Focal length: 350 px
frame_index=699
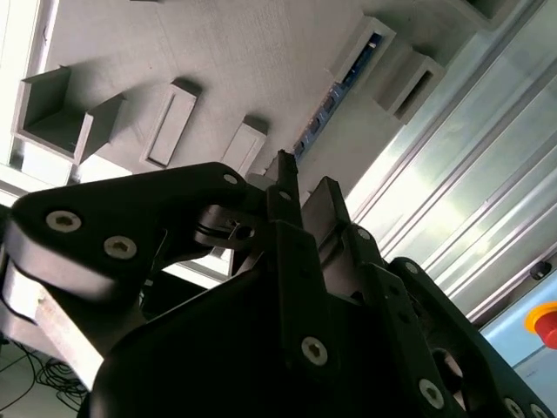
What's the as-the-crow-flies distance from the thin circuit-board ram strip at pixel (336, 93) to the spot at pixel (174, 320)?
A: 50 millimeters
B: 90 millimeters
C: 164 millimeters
C
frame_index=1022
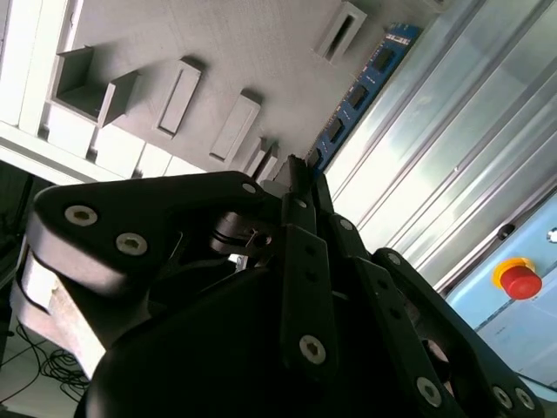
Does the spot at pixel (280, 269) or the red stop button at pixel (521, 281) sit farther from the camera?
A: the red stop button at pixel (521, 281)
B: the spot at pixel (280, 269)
A
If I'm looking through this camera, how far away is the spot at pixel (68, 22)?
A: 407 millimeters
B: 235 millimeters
B
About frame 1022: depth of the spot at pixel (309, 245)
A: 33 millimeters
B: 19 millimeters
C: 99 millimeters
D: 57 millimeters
C
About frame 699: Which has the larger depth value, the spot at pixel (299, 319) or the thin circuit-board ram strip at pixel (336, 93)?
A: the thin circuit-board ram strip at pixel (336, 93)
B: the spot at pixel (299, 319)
A
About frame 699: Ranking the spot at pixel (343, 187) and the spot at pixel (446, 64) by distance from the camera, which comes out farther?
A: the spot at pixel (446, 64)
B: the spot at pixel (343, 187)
B
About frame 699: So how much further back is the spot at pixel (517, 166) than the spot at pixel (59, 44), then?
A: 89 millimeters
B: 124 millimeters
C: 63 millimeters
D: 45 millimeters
D
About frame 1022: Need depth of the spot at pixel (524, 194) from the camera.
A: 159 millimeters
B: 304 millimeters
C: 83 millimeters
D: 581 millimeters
B
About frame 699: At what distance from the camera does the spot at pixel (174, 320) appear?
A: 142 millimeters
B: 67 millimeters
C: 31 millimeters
B
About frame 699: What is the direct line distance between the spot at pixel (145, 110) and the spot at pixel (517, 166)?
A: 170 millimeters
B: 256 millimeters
B
